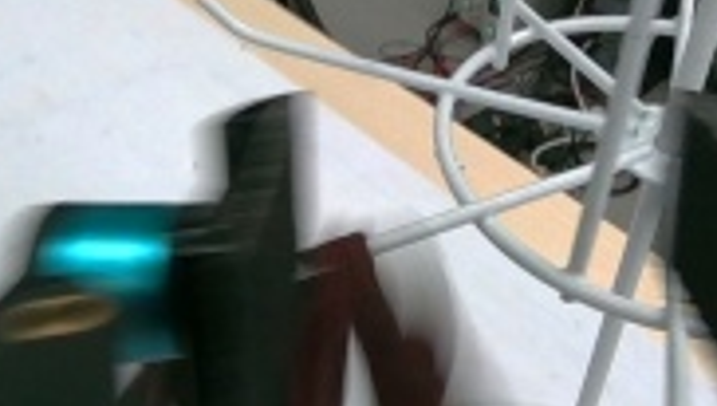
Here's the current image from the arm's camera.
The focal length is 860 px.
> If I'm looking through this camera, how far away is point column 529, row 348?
0.393m
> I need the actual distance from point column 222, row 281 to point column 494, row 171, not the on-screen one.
0.445m
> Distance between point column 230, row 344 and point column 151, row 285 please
0.008m
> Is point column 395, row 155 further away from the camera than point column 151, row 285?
yes
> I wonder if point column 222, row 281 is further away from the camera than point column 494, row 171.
no
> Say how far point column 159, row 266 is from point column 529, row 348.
0.339m
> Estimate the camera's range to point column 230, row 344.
0.074m
